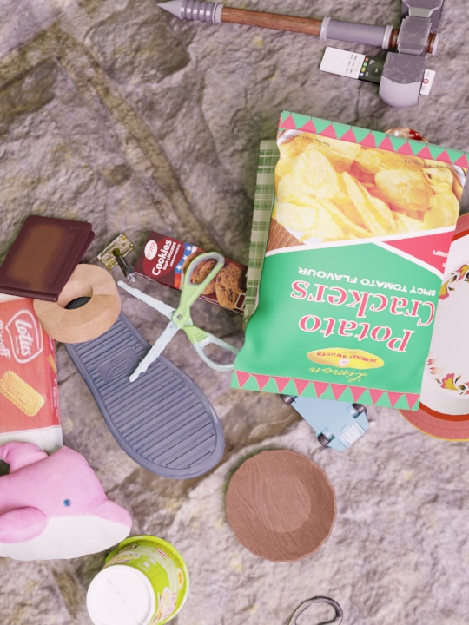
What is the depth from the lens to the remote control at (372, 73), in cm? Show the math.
Opposite edges: (322, 57), (433, 83)
Actual span across the line of sight: about 12.8 cm
Span in the image = sqrt((433 - 322)^2 + (83 - 57)^2) = 114 px
Focal length: about 800 px
Distance = focal length * actual span / span in the image = 800 * 12.8 / 114 = 89.8 cm
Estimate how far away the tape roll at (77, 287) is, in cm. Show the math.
Opposite edges: (44, 331), (112, 276)
Actual span across the line of sight: about 9.7 cm
Span in the image = sqrt((112 - 44)^2 + (331 - 276)^2) = 87 px
Distance = focal length * actual span / span in the image = 800 * 9.7 / 87 = 89.2 cm
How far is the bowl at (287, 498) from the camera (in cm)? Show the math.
Opposite edges: (280, 449), (280, 562)
Actual span across the line of sight: about 12.0 cm
Span in the image = 562 - 449 = 113 px
Distance = focal length * actual span / span in the image = 800 * 12.0 / 113 = 85.0 cm
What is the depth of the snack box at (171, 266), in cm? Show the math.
Opposite edges: (140, 250), (245, 290)
Actual span across the line of sight: about 12.7 cm
Span in the image = sqrt((245 - 140)^2 + (290 - 250)^2) = 112 px
Distance = focal length * actual span / span in the image = 800 * 12.7 / 112 = 90.7 cm
